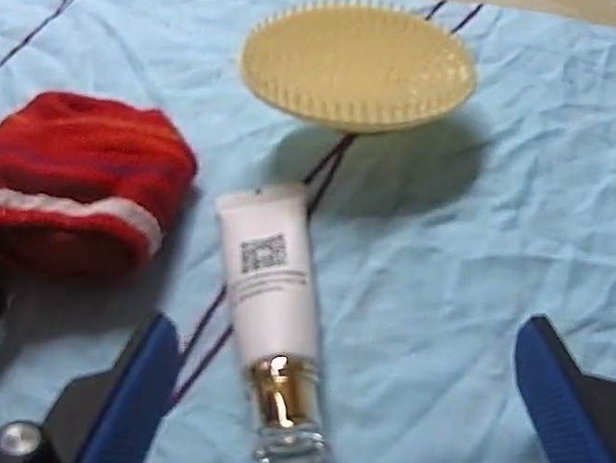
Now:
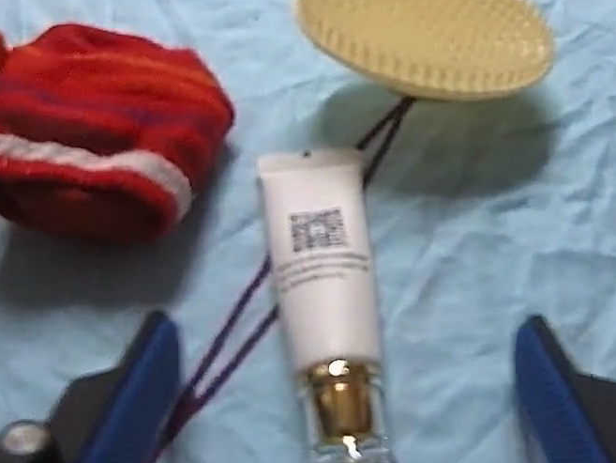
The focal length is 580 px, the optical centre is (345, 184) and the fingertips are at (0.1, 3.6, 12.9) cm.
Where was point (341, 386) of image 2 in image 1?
[280, 380]
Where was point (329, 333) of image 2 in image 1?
[271, 337]
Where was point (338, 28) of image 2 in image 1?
[274, 79]
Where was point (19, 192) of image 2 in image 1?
[17, 238]
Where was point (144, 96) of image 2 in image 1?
[118, 151]
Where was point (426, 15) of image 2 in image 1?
[357, 58]
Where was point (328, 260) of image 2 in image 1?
[271, 277]
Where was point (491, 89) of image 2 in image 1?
[412, 118]
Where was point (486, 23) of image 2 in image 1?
[412, 59]
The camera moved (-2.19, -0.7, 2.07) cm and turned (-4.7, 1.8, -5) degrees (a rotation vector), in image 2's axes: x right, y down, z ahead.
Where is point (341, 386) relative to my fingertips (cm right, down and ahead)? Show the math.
In image 1: (280, 380)
Lens distortion: small
Corrected for the turn = (280, 380) rotated by (4.7, -1.8, 5) degrees = (249, 322)
Shift in x = 249 − 341 = -92 px
Pixels from centre = 249 − 345 = -96 px
Depth = (focal length × move right − pixels from centre × move ahead) ÷ shift = (580 × (-2.19) − (-96) × 2.07) ÷ (-92) = (-1270.2 − (-198.72)) ÷ (-92) = -1071.48 ÷ (-92) = 11.6 cm
Right of the camera ≈ -0.1 cm
Down from the camera ≈ 4.2 cm
Offset = (right, down, depth) − fingertips = (-0.1, 4.2, 11.6) − (0.1, 3.6, 12.9) = (-0.2, 0.6, -1.3) cm
Between the fingers? yes
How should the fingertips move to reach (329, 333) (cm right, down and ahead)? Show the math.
In image 1: (271, 337)
Lens distortion: small
Corrected for the turn = (271, 337) rotated by (4.7, -1.8, 5) degrees = (243, 280)
Shift in x = 243 − 329 = -86 px
Pixels from centre = 243 − 345 = -102 px
Depth = (focal length × move right − pixels from centre × move ahead) ÷ shift = (580 × (-2.19) − (-102) × 2.07) ÷ (-86) = (-1270.2 − (-211.14)) ÷ (-86) = -1059.06 ÷ (-86) = 12.3 cm
Right of the camera = (x − centre x) × depth ÷ focal length = (329 − 345) × 12.3 ÷ 580 = -0.3 cm
Down from the camera = (y − centre y) × depth ÷ focal length = (333 − 184) × 12.3 ÷ 580 = 3.2 cm
Offset = (right, down, depth) − fingertips = (-0.3, 3.2, 12.3) − (0.1, 3.6, 12.9) = (-0.4, -0.4, -0.6) cm
Between the fingers? yes
